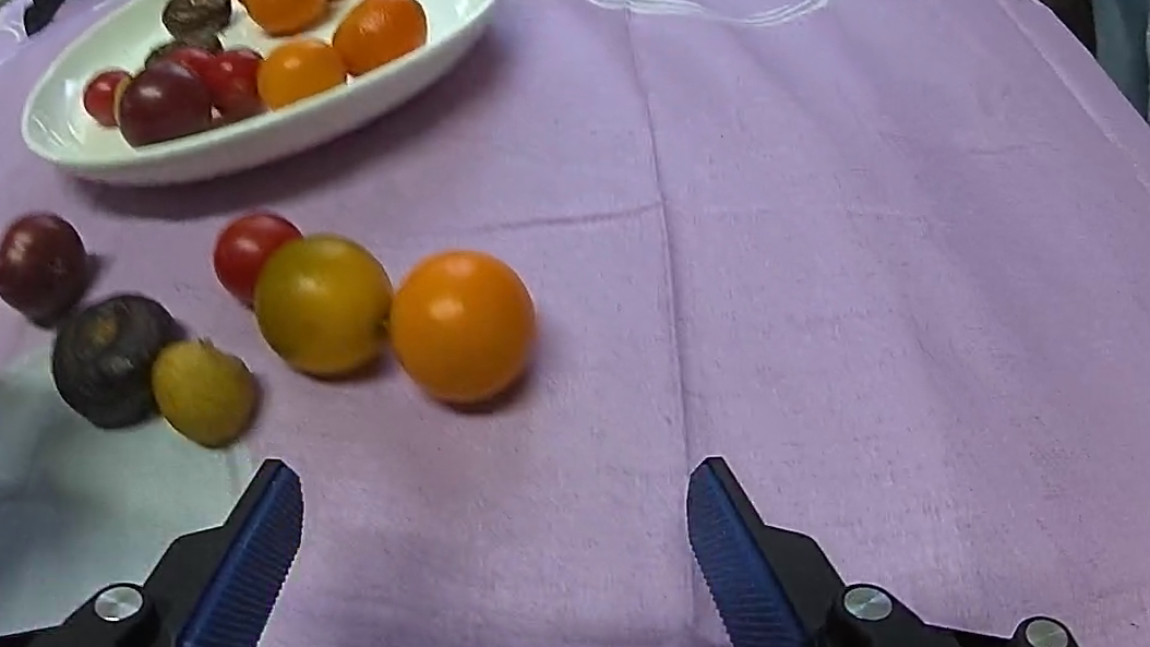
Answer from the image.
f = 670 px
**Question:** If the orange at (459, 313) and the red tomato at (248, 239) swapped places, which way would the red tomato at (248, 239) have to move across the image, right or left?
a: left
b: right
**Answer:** b

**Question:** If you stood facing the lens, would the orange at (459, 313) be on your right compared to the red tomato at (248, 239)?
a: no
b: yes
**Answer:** a

